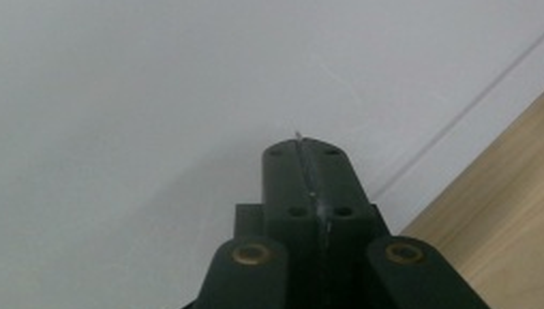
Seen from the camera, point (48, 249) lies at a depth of four inches.
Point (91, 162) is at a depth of five inches.
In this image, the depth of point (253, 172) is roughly five inches.
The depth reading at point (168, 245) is five inches.
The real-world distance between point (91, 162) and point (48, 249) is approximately one inch.
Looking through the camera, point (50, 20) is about five inches away.
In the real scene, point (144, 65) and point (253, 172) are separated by two inches, point to point.
